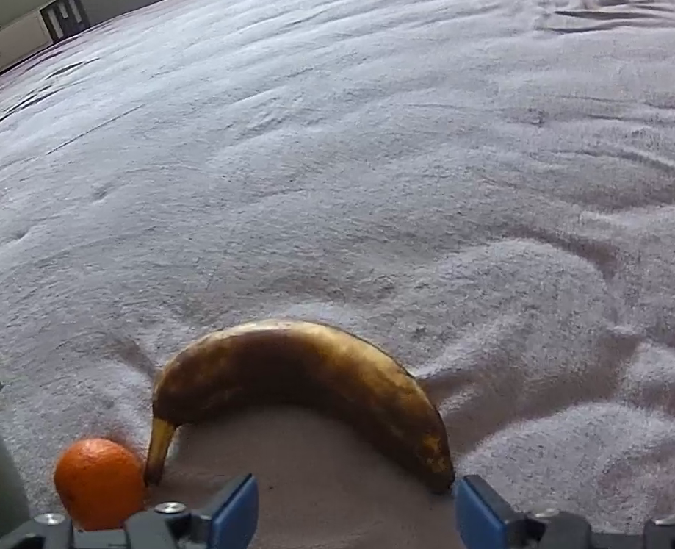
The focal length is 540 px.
From this vantage point, how far off is the bed at (440, 155)? A rough figure will do.
about 15 inches

For this image, determine the depth of the spot at (167, 434). A rough figure will do.
about 10 inches

Depth to the spot at (305, 262), please. A rough figure will do.
about 13 inches

How far does the camera sit from the spot at (238, 115)? A rough figure will do.
about 21 inches

